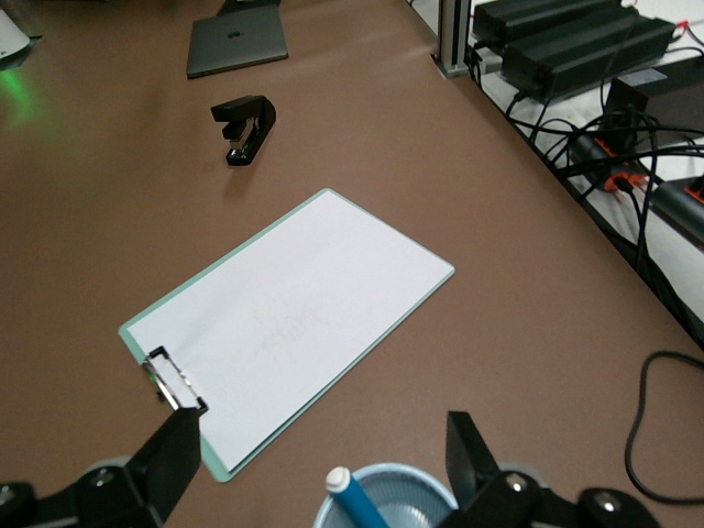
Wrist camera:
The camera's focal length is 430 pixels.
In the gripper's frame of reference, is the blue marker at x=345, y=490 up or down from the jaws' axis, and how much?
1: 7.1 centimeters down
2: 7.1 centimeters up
1: 7.1 centimeters down

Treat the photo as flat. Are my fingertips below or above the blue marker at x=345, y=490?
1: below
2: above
2: above

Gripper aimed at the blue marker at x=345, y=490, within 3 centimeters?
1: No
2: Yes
1: No

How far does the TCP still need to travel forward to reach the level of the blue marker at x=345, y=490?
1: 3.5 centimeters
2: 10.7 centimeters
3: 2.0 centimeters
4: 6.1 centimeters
4: 6.1 centimeters

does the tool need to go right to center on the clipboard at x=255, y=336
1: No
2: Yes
1: No

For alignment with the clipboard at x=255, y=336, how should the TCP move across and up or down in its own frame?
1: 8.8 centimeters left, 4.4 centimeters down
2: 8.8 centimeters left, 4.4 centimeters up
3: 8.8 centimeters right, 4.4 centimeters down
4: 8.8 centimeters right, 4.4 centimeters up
1: 8.8 centimeters left, 4.4 centimeters down

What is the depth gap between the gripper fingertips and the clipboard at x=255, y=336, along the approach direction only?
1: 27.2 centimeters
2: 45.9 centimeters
1: 27.2 centimeters

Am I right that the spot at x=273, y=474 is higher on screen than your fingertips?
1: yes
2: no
2: no

